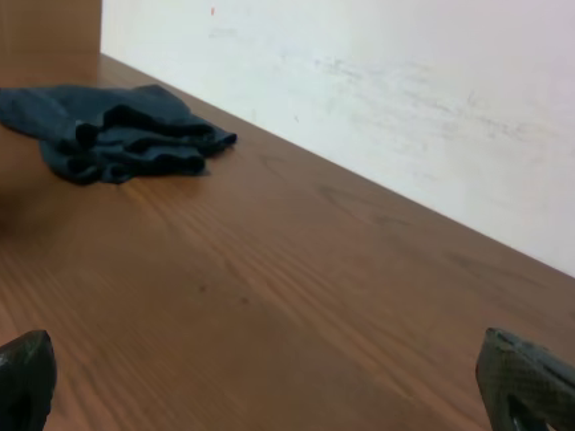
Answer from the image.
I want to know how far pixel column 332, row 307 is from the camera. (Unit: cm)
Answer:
Approx. 39.7cm.
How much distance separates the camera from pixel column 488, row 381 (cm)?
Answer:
Approx. 9.4cm.
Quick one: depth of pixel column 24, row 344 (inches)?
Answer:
Approx. 3.2in.
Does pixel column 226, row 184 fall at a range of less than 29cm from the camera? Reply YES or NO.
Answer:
NO.
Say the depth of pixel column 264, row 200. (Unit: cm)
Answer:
Approx. 54.3cm.
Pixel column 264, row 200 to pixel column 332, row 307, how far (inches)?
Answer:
Approx. 7.5in.
